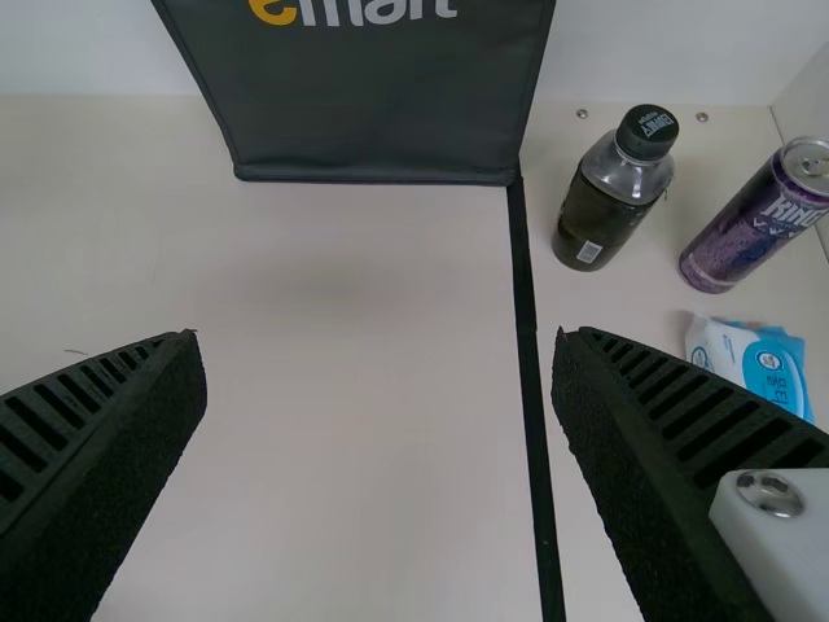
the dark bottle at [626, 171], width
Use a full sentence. A gripper closing on the dark bottle at [626, 171] needs an opening of about 6.8 cm.
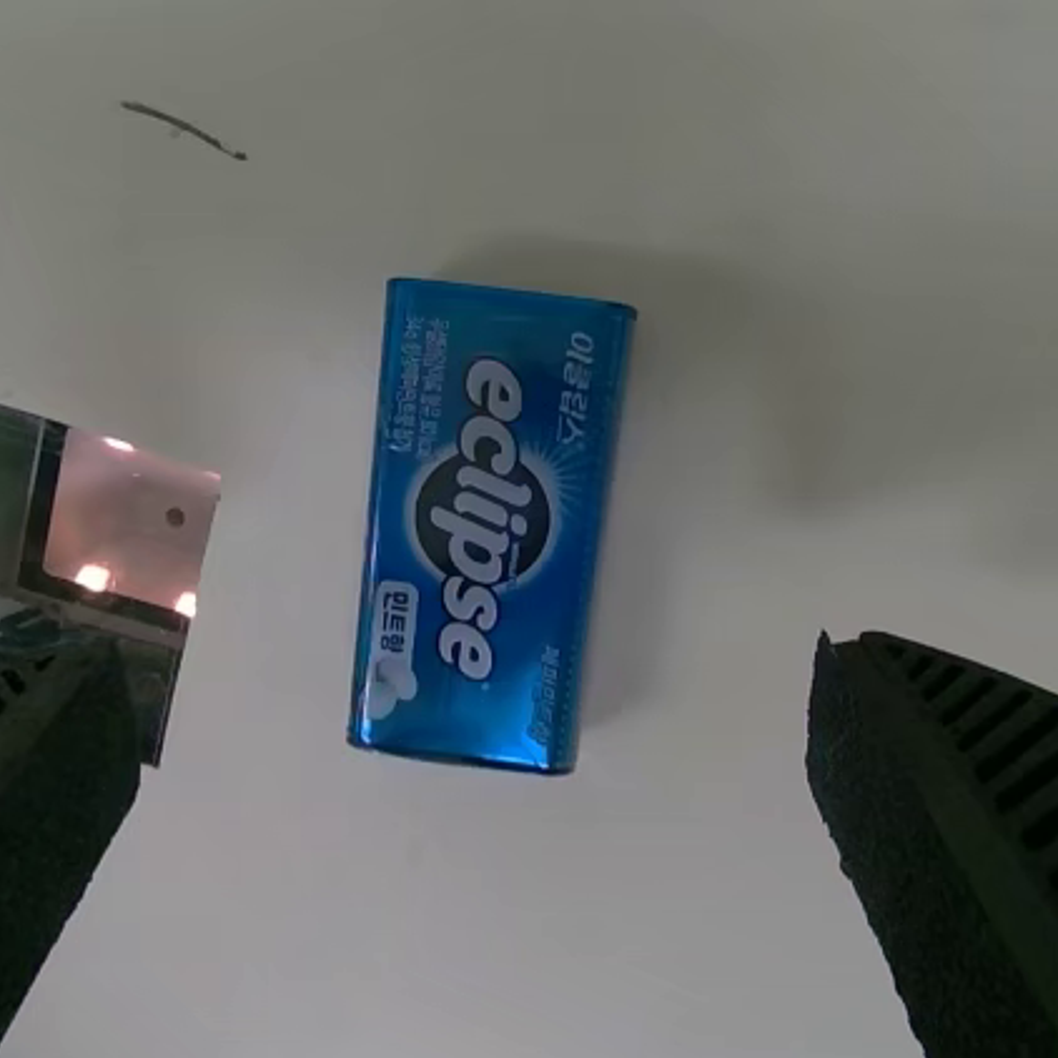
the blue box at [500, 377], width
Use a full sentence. A gripper closing on the blue box at [500, 377] needs an opening of about 3.7 cm.
